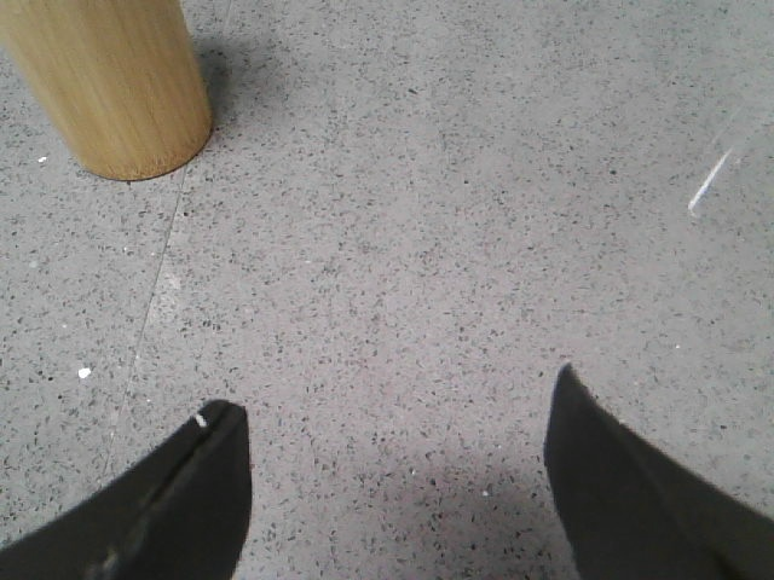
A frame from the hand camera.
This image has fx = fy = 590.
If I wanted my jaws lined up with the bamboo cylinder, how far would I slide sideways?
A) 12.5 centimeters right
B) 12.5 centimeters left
B) 12.5 centimeters left
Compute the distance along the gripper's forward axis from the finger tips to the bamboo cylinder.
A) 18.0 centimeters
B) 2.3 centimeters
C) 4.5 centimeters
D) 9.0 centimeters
A) 18.0 centimeters
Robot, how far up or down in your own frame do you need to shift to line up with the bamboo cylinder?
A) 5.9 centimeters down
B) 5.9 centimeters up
B) 5.9 centimeters up
